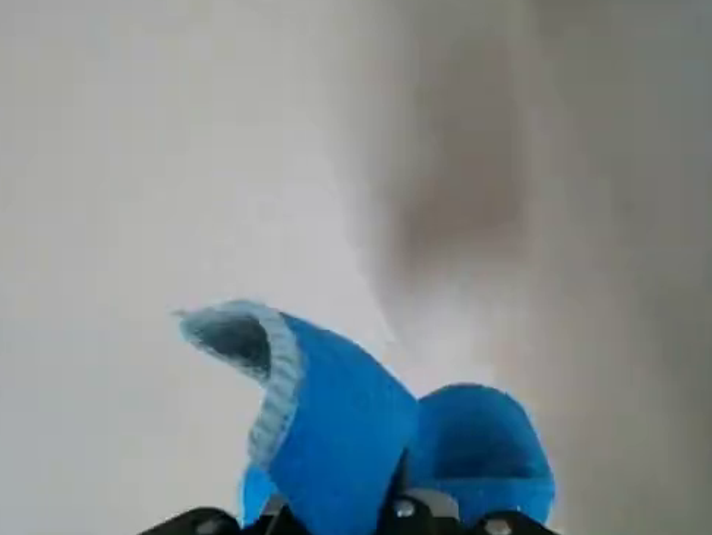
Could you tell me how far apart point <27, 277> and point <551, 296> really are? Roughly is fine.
Roughly 392 millimeters.
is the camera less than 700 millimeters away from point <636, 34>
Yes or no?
Yes.
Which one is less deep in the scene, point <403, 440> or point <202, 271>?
That would be point <403, 440>.
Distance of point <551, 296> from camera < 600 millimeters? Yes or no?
Yes.
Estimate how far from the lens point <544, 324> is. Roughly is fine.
It's roughly 411 millimeters from the lens.
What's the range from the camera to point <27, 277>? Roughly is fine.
I'd say 447 millimeters.
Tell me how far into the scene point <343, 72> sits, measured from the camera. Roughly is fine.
I'd estimate 378 millimeters.
